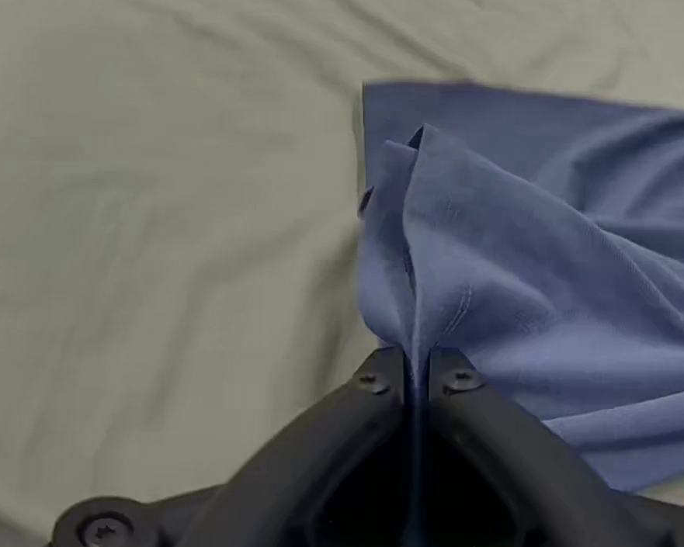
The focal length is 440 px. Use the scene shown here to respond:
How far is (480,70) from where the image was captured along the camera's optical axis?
0.306 m

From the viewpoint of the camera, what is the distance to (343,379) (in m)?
0.202

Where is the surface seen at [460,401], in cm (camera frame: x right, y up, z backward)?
(2.3, -2.7, -8.6)

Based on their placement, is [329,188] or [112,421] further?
[329,188]

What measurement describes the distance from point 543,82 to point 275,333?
272mm

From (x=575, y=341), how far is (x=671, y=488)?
0.302 ft

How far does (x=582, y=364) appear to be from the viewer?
0.163m

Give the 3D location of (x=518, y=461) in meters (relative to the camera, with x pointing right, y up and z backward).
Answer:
(0.028, -0.033, -0.068)

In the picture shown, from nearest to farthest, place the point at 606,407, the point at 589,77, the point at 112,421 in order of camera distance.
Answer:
the point at 606,407, the point at 112,421, the point at 589,77

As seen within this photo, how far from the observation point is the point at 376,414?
8.7 centimetres

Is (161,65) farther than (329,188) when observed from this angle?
Yes

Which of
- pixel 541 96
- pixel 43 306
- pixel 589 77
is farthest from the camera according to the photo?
pixel 589 77

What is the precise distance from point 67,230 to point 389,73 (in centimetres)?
25.5

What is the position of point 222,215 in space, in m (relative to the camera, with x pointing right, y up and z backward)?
(-0.070, 0.031, -0.250)

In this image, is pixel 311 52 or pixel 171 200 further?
pixel 311 52

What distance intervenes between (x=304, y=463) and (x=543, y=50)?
37.9 cm

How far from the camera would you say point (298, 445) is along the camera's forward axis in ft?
0.260

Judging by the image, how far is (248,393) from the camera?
20.1cm

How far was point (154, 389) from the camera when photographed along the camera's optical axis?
0.203m

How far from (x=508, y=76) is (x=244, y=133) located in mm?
207

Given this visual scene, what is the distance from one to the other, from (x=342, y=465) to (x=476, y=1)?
439 millimetres

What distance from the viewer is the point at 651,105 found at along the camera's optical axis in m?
0.281

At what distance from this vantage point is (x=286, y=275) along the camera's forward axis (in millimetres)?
229
